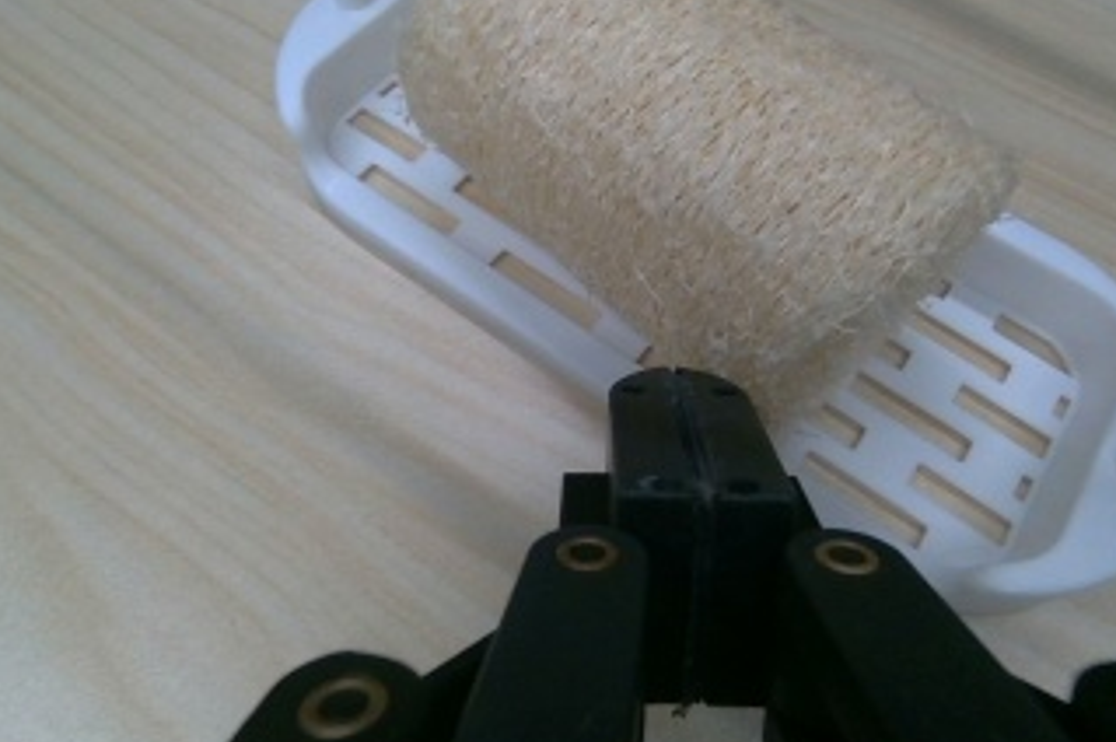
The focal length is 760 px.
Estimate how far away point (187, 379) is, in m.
0.13
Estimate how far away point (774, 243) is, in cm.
9.9
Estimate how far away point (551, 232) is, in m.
0.12
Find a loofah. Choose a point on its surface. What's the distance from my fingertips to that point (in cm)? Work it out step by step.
Where the fingertips would meet: at (653, 418), depth: about 11.2 cm
Loofah: at (739, 180), depth: about 9.9 cm
Ahead = object depth - fingertip depth = 9.9 - 11.2 = -1.3 cm
Right of the fingertips: about 1.0 cm
Down from the fingertips: about -3.2 cm
Total distance = sqrt(ahead^2 + right^2 + down^2) = sqrt((-1.3)^2 + 1.0^2 + (-3.2)^2) = 3.6 cm
